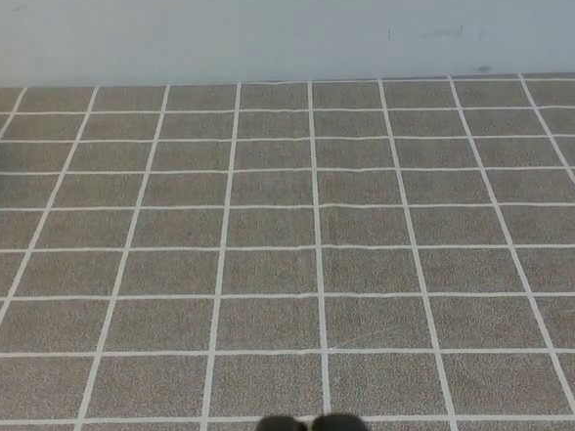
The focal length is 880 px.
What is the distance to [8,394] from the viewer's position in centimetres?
35.2

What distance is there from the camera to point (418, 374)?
14.12 inches

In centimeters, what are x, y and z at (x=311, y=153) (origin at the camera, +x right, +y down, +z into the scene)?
(1.4, -3.6, 52.4)

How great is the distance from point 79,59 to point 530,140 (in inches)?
11.77

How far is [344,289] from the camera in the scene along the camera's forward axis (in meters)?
0.41

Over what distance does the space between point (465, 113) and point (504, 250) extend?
0.16 metres

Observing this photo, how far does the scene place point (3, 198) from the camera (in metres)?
0.48

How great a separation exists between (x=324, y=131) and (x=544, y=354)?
0.23m

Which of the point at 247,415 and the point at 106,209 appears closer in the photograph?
the point at 247,415

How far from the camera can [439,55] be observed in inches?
23.87

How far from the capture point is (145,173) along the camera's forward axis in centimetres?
50.5

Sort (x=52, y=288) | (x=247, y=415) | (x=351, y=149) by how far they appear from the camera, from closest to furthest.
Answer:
(x=247, y=415) → (x=52, y=288) → (x=351, y=149)

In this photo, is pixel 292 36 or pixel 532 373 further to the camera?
pixel 292 36

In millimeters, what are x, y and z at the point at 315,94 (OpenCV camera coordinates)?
(19, -81, 596)

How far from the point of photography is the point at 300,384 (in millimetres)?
355

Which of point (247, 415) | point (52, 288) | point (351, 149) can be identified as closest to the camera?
point (247, 415)

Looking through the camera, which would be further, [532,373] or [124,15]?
[124,15]

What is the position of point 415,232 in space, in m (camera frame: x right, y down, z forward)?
(0.065, 0.008, 0.450)

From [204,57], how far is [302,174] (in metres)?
0.14

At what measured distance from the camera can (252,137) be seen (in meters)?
0.54

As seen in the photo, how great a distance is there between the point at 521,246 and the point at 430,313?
0.241 feet

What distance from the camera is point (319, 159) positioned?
517mm

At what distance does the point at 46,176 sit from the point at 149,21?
14.3 cm
